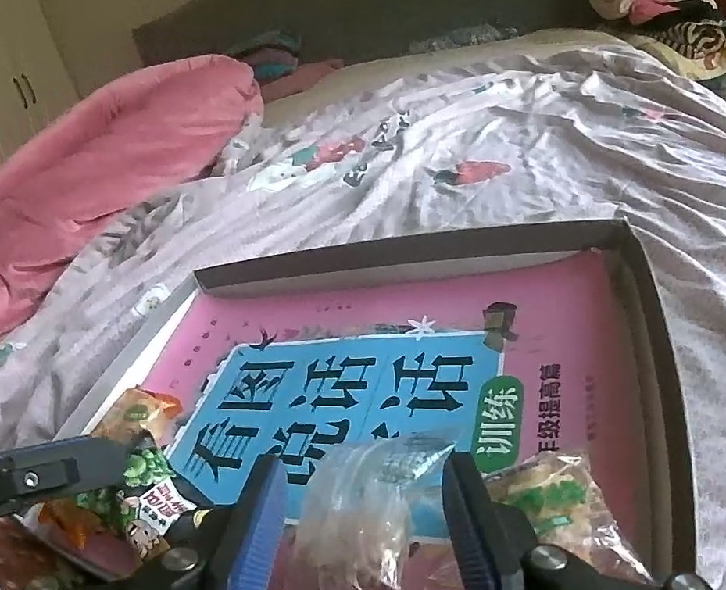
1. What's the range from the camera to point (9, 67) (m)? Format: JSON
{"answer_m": 1.940}
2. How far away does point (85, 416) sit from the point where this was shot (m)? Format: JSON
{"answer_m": 0.250}
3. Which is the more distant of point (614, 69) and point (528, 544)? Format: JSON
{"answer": "point (614, 69)"}
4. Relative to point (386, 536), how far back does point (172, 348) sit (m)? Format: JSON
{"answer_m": 0.190}
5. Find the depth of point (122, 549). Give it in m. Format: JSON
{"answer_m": 0.176}
